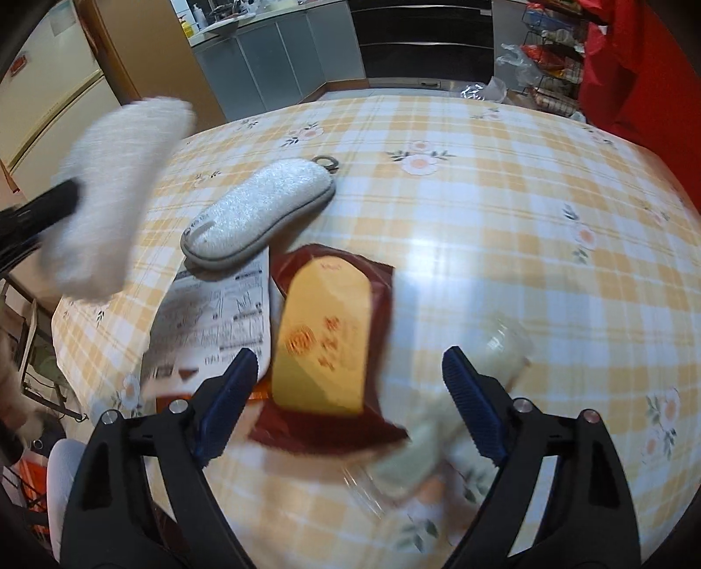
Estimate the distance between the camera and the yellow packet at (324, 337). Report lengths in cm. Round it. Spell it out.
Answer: twelve centimetres
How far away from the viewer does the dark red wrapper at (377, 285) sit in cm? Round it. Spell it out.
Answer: fourteen centimetres
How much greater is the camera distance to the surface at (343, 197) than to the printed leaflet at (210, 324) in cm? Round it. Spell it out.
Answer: eight centimetres
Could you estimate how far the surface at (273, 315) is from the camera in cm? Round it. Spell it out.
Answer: seventeen centimetres
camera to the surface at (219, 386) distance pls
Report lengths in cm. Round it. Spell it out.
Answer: eight centimetres
